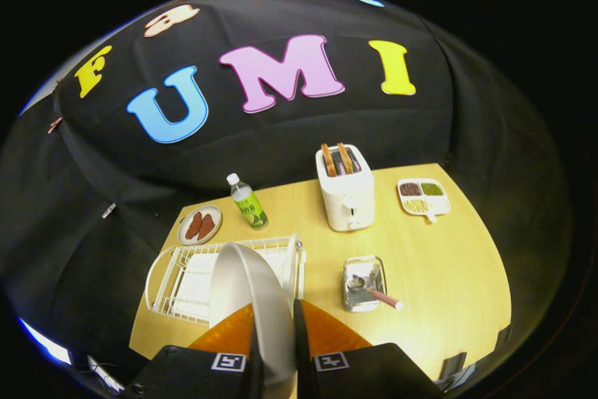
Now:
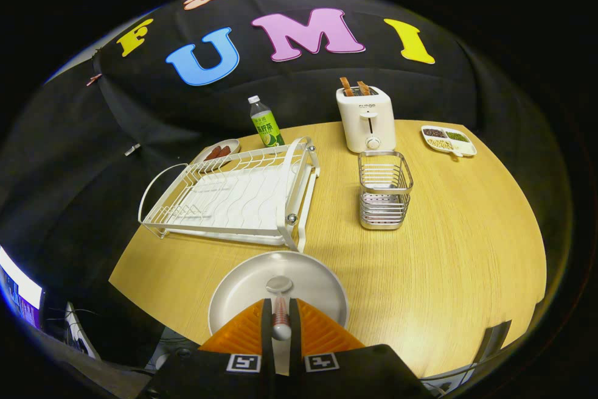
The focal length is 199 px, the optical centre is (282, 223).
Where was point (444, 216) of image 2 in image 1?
[415, 293]
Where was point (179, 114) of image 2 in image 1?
[151, 172]
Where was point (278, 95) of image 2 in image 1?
[253, 154]
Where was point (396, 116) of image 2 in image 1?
[370, 163]
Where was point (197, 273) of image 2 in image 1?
hidden
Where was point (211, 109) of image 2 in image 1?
[183, 168]
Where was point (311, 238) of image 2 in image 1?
hidden
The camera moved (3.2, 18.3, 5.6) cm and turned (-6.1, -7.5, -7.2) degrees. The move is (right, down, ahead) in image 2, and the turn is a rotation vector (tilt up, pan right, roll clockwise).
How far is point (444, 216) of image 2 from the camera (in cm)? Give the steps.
Match in image 1: (415, 293)
Lens distortion: too large to triangulate
Depth by eye ≈ 24.4 cm
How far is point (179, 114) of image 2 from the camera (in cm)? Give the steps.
Match in image 1: (151, 172)
Lens distortion: too large to triangulate
Depth by eye ≈ 73.9 cm
